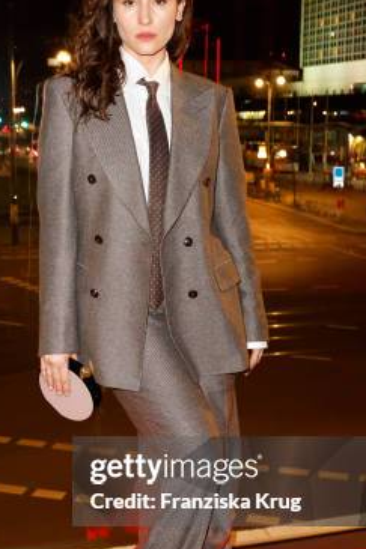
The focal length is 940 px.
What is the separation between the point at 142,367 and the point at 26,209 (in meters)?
45.7

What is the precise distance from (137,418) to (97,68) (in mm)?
1017

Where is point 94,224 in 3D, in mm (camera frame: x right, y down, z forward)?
(-252, -140, 2658)

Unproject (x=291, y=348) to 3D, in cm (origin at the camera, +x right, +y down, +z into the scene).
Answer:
(160, 109, 1390)

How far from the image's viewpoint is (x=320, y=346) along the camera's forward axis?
14069 millimetres

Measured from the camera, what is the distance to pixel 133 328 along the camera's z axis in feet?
8.61

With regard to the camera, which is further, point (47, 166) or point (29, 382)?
point (29, 382)

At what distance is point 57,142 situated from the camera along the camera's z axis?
266 centimetres

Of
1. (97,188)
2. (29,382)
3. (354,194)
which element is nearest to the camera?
(97,188)

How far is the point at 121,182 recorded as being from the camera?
2613 mm

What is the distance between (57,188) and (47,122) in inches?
7.6

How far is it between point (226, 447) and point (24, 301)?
16.7 metres

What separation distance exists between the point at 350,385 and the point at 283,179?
5925 cm

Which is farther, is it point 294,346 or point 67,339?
point 294,346

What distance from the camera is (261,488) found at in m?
6.35

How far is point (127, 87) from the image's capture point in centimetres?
273

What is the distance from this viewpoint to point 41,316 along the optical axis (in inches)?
108

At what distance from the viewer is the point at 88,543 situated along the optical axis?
4.40 metres

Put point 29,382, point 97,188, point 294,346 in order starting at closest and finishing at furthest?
point 97,188 < point 29,382 < point 294,346

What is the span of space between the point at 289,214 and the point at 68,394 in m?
43.0

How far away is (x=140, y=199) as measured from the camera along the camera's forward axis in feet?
8.60

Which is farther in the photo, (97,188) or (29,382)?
(29,382)

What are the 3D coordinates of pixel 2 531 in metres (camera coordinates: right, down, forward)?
(-1.17, 1.67, 5.97)
